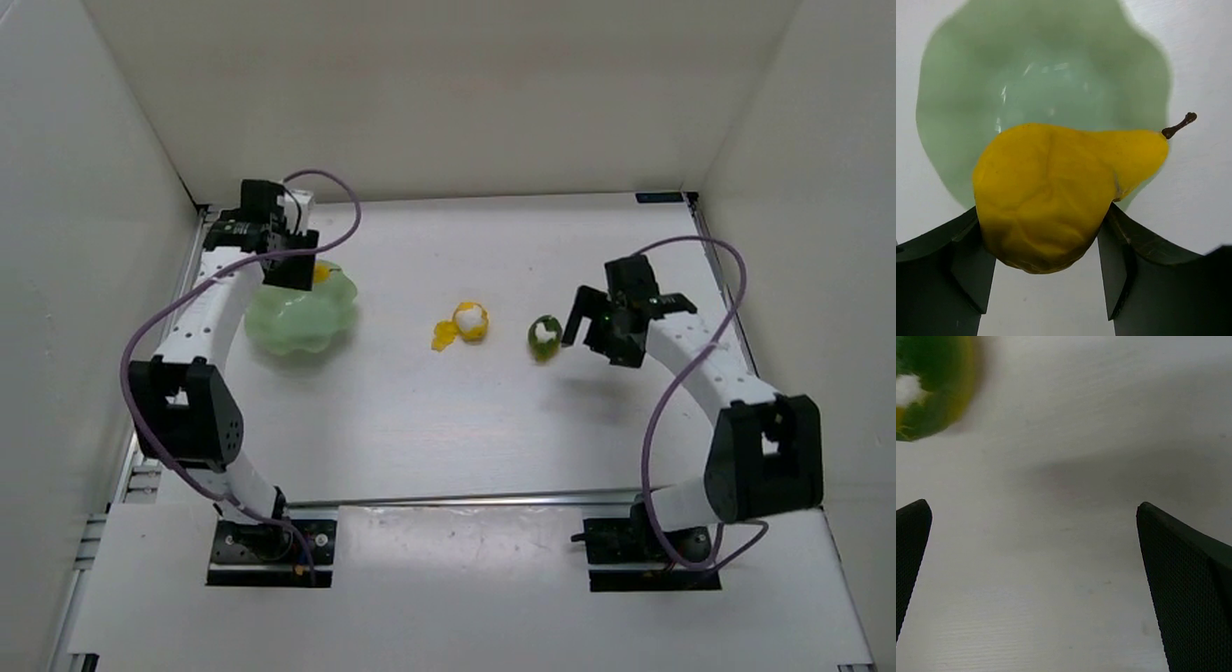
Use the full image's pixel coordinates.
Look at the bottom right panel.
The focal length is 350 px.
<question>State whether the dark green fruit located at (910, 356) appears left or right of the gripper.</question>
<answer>Left.</answer>
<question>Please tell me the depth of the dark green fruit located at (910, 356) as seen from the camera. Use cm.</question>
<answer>Looks like 15.8 cm.</answer>
